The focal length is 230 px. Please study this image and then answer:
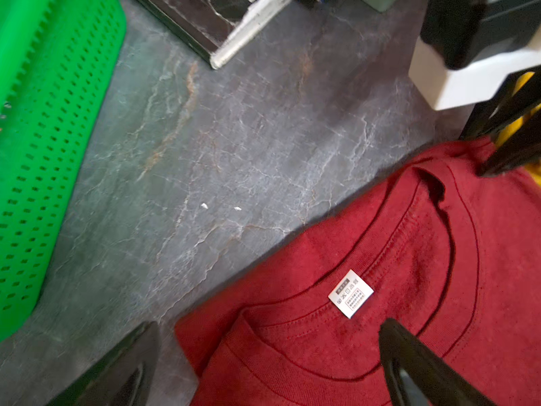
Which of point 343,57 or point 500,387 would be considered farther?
point 343,57

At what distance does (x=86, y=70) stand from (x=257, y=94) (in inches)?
5.67

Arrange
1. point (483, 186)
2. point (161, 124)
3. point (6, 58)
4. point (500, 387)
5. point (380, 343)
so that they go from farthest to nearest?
point (161, 124) > point (483, 186) > point (500, 387) > point (6, 58) > point (380, 343)

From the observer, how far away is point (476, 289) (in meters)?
0.157

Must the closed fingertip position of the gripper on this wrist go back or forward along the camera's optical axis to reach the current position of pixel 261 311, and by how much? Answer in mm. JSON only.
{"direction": "forward", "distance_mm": 67}

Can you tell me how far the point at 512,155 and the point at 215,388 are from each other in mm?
241

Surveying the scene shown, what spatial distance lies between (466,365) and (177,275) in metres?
0.210

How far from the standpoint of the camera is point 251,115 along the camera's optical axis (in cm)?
21.0

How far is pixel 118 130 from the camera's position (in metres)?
0.214

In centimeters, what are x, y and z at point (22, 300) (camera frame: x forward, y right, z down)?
(16.5, -18.3, 6.7)

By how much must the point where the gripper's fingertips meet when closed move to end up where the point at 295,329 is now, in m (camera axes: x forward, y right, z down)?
(0.064, 0.018, 0.033)

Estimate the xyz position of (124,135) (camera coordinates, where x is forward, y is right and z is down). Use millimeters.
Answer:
(213, -138, -59)

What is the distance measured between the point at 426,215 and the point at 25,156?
28.2 cm

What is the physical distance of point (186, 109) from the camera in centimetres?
21.5

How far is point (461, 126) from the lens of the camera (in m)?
0.198

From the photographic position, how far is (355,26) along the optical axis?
0.732 ft

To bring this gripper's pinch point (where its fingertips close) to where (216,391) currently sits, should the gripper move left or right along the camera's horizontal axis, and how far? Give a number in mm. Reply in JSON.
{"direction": "left", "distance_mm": 35}

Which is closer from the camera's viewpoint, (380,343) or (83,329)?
(380,343)

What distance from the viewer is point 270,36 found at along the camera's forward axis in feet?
0.741

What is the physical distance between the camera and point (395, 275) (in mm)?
163

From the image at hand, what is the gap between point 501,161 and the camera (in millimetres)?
157

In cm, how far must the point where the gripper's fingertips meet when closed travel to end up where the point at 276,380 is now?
8.1

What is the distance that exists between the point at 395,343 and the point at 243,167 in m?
0.156

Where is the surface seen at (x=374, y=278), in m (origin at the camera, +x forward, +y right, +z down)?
(0.163, 0.074, 0.050)

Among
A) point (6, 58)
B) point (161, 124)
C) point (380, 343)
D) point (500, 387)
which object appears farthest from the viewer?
point (161, 124)

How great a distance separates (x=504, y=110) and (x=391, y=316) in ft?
0.552

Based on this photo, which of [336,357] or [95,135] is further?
[95,135]
